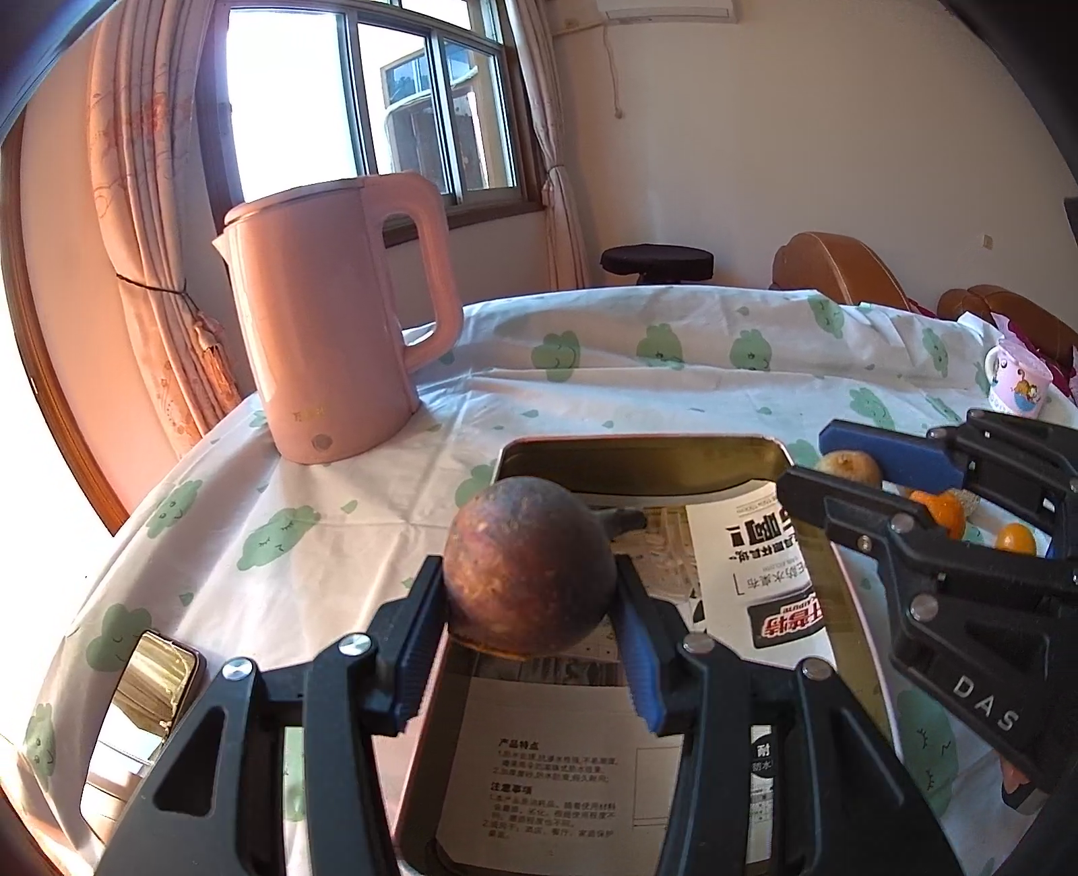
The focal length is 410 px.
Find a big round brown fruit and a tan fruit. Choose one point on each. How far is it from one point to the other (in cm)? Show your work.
Big round brown fruit: pixel (529, 562), depth ≈ 9.0 cm
Tan fruit: pixel (850, 467), depth ≈ 10.2 cm
Difference across the image ≈ 10.5 cm
Depth difference = 10.2 - 9.0 = 1.2 cm
Straight-line distance = sqrt(difference across the image^2 + depth difference^2) = sqrt(10.5^2 + 1.2^2) = 10.6 cm
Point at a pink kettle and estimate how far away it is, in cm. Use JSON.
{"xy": [337, 323], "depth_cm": 26.8}
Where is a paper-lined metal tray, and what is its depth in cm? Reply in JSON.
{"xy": [640, 445], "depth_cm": 20.8}
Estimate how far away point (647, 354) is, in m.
0.365
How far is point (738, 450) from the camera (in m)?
0.199
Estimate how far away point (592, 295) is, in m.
0.389
